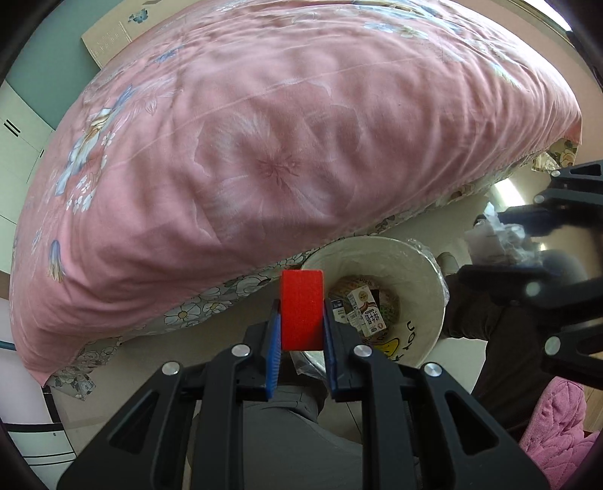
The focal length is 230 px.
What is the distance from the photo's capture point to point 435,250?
61.5 centimetres

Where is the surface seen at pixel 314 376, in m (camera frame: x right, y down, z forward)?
(0.016, 0.194, 0.317)

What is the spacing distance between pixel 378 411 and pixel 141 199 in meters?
0.210

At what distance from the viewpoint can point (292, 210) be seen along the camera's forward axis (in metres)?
0.190

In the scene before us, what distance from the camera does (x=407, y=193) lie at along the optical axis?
0.221 meters

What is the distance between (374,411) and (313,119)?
0.181m

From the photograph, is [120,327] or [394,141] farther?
[120,327]

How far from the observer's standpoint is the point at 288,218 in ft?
0.636

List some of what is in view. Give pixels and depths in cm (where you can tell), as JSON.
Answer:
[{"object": "bright red rectangular block", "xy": [302, 313], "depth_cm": 10.8}, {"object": "rumpled pink floral quilt", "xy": [286, 151], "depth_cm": 16.4}, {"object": "clear plastic liner", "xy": [422, 302]}]

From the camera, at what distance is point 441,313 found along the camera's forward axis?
1.034ft

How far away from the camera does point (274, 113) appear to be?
0.509ft

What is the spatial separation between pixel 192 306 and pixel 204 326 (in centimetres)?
39.1

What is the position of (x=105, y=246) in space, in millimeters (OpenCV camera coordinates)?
(-184, -3, 155)

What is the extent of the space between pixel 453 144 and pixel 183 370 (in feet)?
0.888

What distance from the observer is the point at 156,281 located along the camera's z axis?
0.203m

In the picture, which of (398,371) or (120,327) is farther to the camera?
(120,327)

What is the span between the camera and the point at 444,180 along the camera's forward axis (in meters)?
0.229

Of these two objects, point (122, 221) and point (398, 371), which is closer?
point (398, 371)
